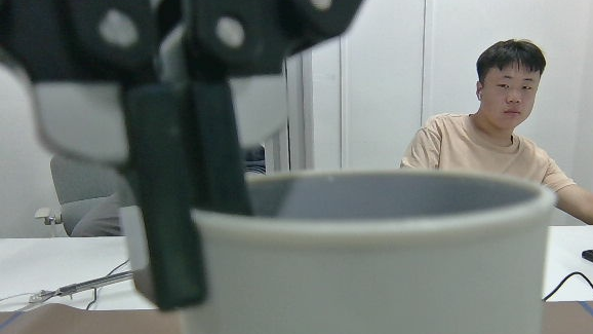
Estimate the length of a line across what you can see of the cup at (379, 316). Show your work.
Actual span ≈ 8.4 cm
Opposite edges: (182, 316), (540, 316)
Apparent span = 540 - 182 = 358 px
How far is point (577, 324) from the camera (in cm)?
61.0
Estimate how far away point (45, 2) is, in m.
0.086
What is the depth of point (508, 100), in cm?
146.9
